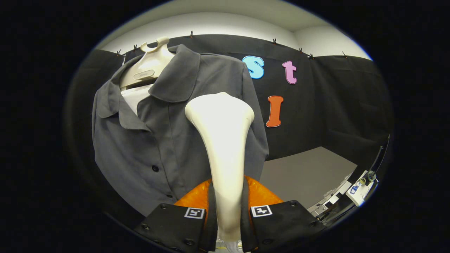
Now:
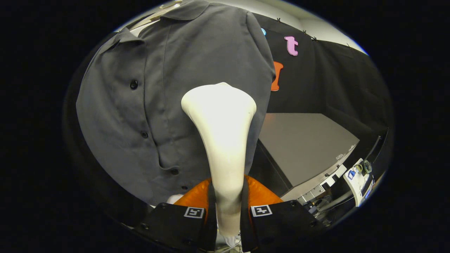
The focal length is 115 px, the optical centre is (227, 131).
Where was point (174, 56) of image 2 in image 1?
[182, 147]
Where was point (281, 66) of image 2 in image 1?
[281, 99]
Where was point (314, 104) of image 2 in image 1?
[316, 130]
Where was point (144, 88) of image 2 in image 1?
[163, 169]
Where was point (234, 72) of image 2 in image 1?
hidden
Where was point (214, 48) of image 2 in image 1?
hidden
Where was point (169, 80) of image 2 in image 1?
[182, 166]
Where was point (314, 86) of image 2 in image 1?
[315, 112]
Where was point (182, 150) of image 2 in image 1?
hidden
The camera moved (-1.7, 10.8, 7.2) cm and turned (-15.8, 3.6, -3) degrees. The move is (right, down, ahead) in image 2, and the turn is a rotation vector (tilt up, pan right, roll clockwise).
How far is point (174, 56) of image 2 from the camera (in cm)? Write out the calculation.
In image 1: (182, 147)
Lens distortion: too large to triangulate
Estimated depth ≈ 13.0 cm
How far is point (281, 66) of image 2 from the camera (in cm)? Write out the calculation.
In image 1: (281, 99)
Lens distortion: too large to triangulate
Estimated depth ≈ 82.9 cm
